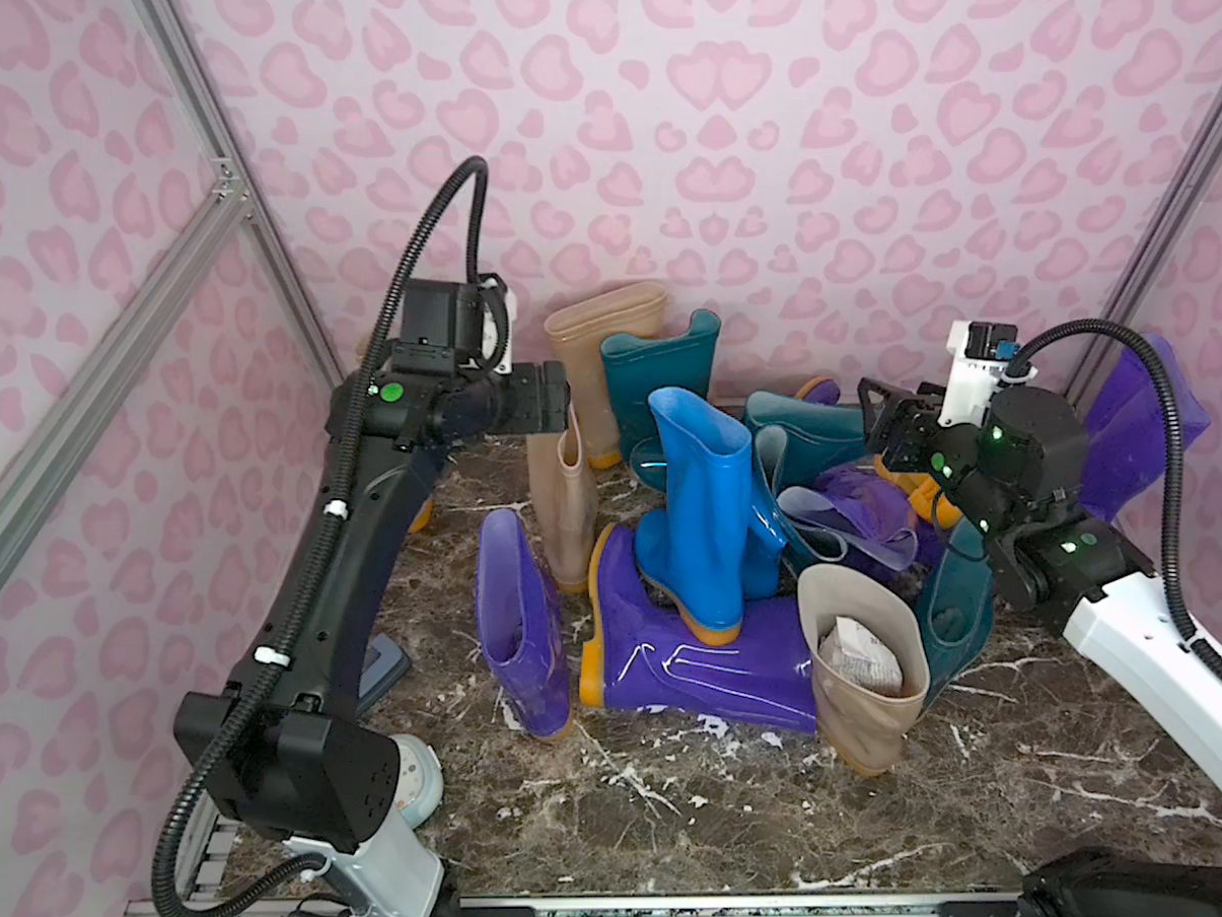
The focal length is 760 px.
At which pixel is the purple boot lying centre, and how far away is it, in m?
(638, 655), 0.877 m
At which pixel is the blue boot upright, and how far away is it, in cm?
(711, 548), 81.0 cm
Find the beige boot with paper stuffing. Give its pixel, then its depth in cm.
(866, 631), 74.7 cm
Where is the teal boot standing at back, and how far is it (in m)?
(637, 366), 0.942 m
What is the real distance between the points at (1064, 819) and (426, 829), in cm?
69.6
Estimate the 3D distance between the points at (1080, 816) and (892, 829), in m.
0.21
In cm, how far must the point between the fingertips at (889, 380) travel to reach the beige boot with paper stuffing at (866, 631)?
24.8
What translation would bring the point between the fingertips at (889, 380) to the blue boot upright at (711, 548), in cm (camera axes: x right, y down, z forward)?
-17.3, 17.1, 6.2
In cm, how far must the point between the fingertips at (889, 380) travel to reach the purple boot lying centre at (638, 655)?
41.6
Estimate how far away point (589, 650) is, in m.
0.89
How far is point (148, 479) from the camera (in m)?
0.83
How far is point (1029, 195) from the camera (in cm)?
100.3
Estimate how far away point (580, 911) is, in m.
0.79
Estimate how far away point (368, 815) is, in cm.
47.9
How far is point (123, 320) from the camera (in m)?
0.77
